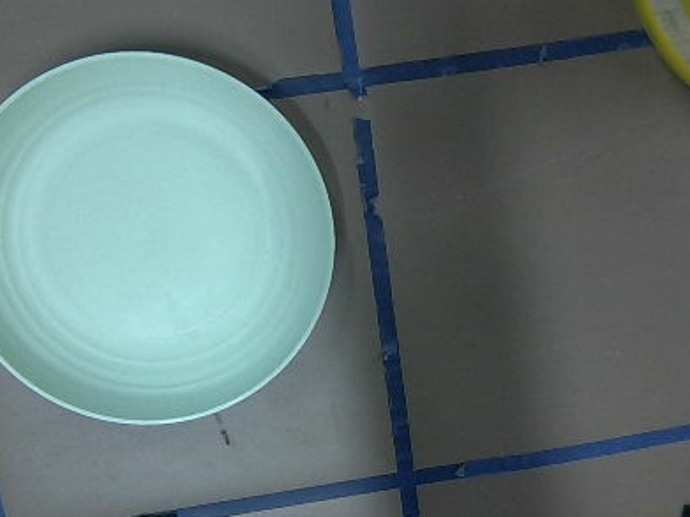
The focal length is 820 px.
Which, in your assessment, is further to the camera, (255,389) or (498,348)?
(498,348)

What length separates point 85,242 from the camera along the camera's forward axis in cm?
45.6

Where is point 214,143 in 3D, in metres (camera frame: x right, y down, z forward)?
(-0.071, -0.063, 0.447)

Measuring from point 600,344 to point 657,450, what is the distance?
0.261ft

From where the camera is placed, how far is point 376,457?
497 millimetres

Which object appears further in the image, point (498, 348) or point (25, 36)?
point (498, 348)

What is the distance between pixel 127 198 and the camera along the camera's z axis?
45.3cm

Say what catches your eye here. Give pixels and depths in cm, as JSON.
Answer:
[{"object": "pale green plate", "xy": [142, 239], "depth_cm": 45.8}]

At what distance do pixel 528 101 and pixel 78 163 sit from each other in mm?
251

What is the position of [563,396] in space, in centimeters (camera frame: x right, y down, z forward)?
(13.2, 8.3, 49.5)

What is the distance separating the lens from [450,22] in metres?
0.447

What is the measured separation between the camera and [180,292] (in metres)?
0.465

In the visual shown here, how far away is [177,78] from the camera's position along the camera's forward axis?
16.89 inches

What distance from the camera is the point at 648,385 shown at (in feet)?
1.628

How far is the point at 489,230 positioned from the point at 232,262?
14.9 cm

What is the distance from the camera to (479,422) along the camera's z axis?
1.626ft

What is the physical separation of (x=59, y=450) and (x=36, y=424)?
0.021 meters
